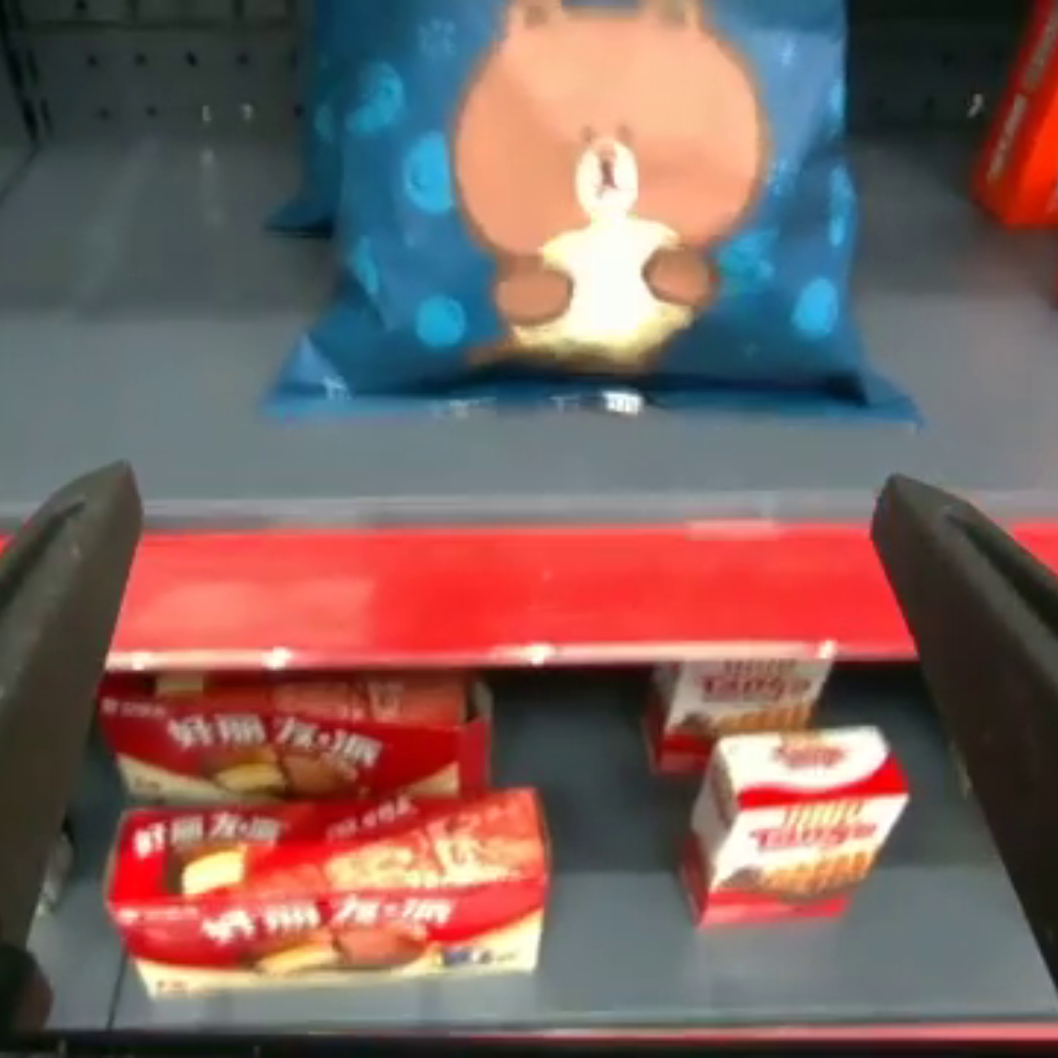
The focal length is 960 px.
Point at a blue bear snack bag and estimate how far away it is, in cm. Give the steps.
Location: (598, 189)
Edges: (339, 202), (853, 209)
Span in pixels = √((853 - 339)² + (209 - 202)²) = 514 px
True span ≈ 15.6 cm
Depth = focal length × true span / span in pixels = 960 × 15.6 / 514 = 29.1 cm
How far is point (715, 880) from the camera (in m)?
0.572
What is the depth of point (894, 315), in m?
0.371
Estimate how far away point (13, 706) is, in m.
0.087
